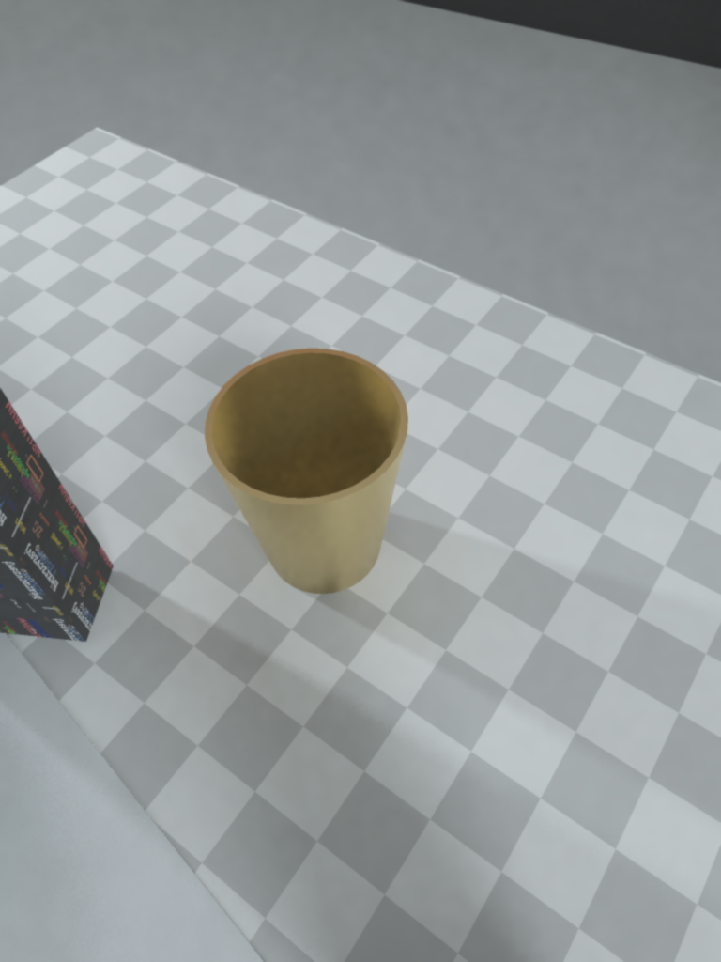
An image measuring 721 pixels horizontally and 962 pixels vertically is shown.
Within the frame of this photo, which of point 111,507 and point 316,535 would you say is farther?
point 111,507

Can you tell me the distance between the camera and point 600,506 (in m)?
0.384

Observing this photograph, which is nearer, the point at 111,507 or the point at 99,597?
the point at 99,597

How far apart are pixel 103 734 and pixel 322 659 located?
0.333 ft

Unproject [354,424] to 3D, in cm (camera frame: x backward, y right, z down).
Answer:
(-34.3, -0.3, -2.7)

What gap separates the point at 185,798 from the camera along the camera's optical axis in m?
0.307

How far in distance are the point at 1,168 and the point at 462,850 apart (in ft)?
7.709

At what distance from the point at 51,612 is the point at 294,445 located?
0.133 metres

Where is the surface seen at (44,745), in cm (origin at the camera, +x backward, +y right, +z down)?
(-32.0, -13.8, 11.6)

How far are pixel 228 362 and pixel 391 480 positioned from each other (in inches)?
7.82

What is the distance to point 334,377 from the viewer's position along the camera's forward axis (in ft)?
1.075

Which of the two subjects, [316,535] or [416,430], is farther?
[416,430]

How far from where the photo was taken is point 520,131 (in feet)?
6.958

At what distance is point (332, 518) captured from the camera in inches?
11.31

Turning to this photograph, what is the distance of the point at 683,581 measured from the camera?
1.171ft

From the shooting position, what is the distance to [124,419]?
43.1 centimetres

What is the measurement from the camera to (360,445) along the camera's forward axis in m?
0.351
